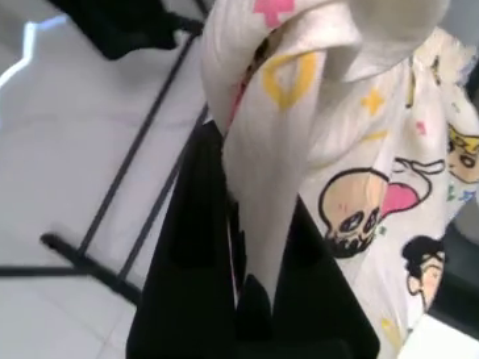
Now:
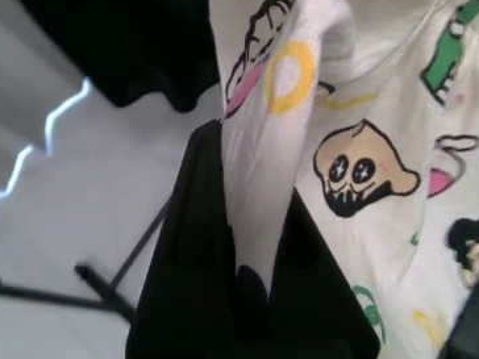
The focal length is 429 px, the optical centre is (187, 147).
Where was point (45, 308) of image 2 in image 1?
[17, 282]
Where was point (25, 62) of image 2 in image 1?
out of view
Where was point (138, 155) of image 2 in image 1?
[90, 117]
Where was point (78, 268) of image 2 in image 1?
[44, 238]
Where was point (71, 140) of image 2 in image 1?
[20, 106]
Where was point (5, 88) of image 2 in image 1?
out of view
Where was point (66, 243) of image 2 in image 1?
[28, 216]
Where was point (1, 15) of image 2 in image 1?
out of view
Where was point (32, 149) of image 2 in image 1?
out of view
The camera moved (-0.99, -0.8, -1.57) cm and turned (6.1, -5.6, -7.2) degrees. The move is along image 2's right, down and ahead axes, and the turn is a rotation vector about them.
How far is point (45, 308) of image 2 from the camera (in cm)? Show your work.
Match in image 1: (17, 282)
Lens distortion: small
Corrected for the turn = (17, 282) rotated by (-6.1, 5.6, 7.2) degrees = (40, 308)
Parallax in x = 40 - 45 = -5 px, too small to triangulate
Depth ≈ 121.5 cm
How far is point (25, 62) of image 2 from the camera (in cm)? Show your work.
Match in image 1: out of view, so can't triangulate
Depth ≈ 130.0 cm
